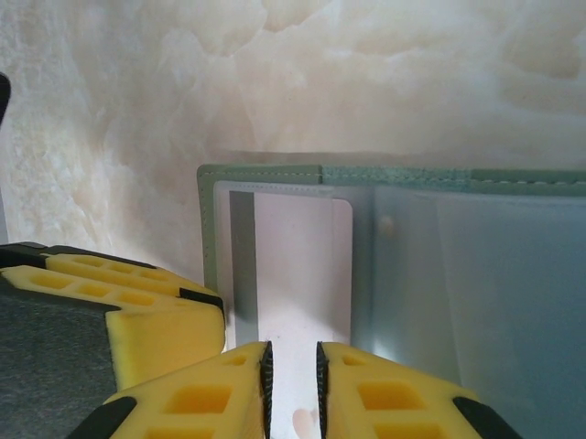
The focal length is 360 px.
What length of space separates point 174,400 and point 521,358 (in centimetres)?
7.4

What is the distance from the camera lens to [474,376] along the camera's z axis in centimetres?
8.6

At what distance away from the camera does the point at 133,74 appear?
0.180 meters

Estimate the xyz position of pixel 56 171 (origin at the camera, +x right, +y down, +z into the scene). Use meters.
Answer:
(-0.192, -0.042, 0.289)

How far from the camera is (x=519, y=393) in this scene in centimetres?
8.0

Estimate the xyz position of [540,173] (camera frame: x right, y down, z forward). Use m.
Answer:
(0.051, -0.010, 0.073)

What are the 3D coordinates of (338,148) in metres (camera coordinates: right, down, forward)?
(0.013, -0.022, 0.105)

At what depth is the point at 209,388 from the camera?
7.0 cm

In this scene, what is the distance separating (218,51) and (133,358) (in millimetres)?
109

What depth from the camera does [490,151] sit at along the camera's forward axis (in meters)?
0.079

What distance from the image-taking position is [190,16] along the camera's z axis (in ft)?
0.464

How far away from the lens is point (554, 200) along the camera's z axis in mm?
71

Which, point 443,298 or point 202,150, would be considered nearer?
point 443,298

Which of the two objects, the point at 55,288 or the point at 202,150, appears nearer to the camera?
the point at 55,288

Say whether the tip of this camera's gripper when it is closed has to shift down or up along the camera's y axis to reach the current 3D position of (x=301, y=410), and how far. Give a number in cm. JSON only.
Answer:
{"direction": "down", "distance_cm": 3.1}

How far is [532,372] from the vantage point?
0.256 ft

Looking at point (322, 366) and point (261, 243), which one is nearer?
point (322, 366)

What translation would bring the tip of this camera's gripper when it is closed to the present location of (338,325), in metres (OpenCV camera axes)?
(0.013, -0.005, 0.015)

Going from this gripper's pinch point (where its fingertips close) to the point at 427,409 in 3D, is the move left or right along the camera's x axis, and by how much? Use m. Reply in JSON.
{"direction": "right", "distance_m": 0.022}

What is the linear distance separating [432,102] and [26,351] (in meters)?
0.114

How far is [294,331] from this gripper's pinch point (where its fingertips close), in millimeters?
24

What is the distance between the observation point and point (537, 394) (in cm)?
7.8

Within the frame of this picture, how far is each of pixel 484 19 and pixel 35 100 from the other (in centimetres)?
34.3

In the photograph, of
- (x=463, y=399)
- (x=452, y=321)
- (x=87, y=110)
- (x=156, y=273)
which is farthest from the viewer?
(x=87, y=110)

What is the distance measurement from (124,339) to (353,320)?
2.45 inches

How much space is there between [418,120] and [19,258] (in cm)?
13.1

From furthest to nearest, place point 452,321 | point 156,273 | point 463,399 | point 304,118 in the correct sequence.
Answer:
point 156,273 → point 304,118 → point 452,321 → point 463,399
